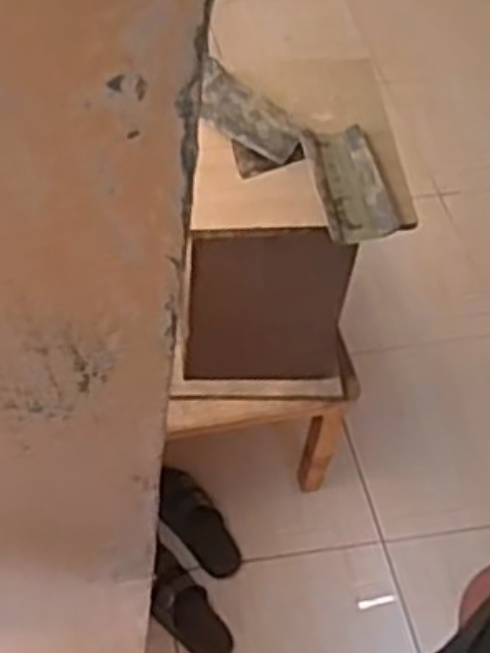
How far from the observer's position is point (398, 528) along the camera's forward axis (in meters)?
1.812

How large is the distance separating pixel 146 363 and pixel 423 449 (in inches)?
58.38

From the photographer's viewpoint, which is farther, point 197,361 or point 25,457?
point 197,361

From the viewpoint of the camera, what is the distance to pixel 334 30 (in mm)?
2502

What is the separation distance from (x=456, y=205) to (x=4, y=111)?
6.700ft

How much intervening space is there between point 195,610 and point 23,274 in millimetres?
1355

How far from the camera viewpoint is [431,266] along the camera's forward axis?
2.201 m

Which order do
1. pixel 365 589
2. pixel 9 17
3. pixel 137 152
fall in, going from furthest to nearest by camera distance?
1. pixel 365 589
2. pixel 137 152
3. pixel 9 17

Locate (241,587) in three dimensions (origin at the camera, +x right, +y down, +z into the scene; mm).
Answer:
(-10, 448, 1710)

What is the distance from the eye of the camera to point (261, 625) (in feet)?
5.523

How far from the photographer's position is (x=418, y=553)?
1.794 meters

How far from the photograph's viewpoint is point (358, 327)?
6.410 ft

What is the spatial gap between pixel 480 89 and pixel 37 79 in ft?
7.701

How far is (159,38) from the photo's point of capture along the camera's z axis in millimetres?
310

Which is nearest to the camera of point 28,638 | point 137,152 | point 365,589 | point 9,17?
point 9,17

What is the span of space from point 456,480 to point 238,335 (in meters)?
0.605

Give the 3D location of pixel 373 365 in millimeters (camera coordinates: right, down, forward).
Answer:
(244, 72, 1929)

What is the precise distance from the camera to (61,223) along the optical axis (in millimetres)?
376

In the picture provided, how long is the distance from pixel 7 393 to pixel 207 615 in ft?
4.221

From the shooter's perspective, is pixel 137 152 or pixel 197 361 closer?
pixel 137 152

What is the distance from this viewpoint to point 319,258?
1490 mm

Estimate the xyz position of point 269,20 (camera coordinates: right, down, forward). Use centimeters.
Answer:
(6.2, -78.9, 247.7)

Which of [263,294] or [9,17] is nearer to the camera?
[9,17]
